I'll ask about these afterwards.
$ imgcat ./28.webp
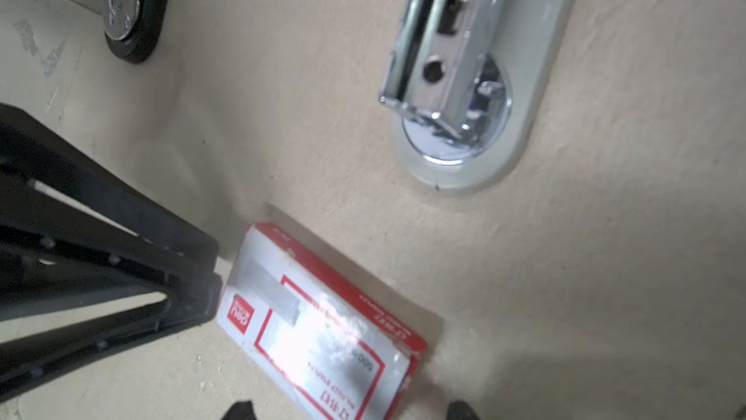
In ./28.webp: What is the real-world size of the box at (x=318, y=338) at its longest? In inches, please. 2.7 inches.
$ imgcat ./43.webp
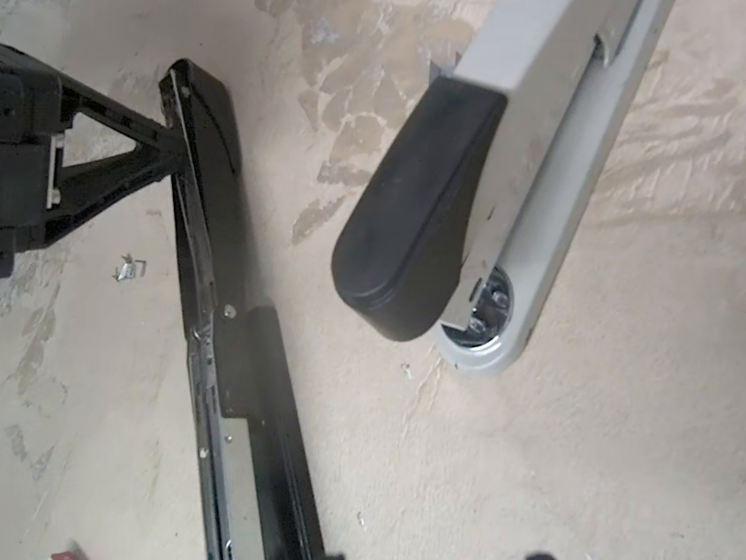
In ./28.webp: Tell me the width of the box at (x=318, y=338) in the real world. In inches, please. 1.6 inches.
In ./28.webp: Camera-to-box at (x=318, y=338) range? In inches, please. 4.7 inches.
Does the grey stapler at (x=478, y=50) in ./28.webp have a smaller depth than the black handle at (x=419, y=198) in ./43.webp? Yes.
